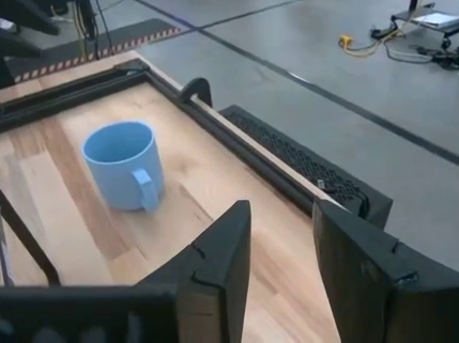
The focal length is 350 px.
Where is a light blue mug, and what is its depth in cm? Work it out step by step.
Location: (120, 146)
Edge pixels: (113, 123), (133, 209)
Span in pixels = √((133 − 113)² + (209 − 123)²) = 88 px
True span ≈ 11.4 cm
Distance from the camera = focal length × true span ÷ span in pixels = 350 × 11.4 ÷ 88 = 45.3 cm
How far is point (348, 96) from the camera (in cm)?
225.0
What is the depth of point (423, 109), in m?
2.095
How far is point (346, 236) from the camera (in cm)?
7.7
